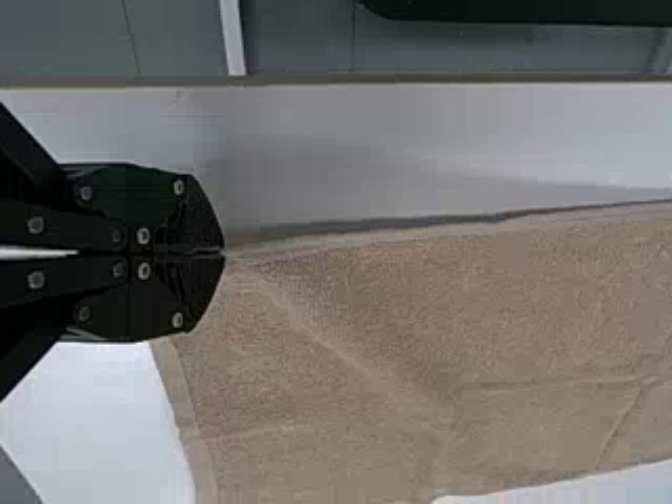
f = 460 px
camera distance: the spot at pixel (439,91) less than the spot at pixel (431,366)? (Y/N) Y.
distance camera the spot at pixel (202,183)
Answer in a sentence. The depth of the spot at pixel (202,183) is 8.6 inches.
What's the range from the camera to the spot at pixel (429,122)? Answer in a sentence. The spot at pixel (429,122) appears at a camera distance of 8.4 inches.
How much distance separates the camera from the spot at pixel (431,246)? Answer in a sentence. The range from the camera to the spot at pixel (431,246) is 10.1 inches.
At what distance from the camera does the spot at pixel (108,431) appear? Answer in a sentence. The spot at pixel (108,431) lies at roughly 12.3 inches from the camera.
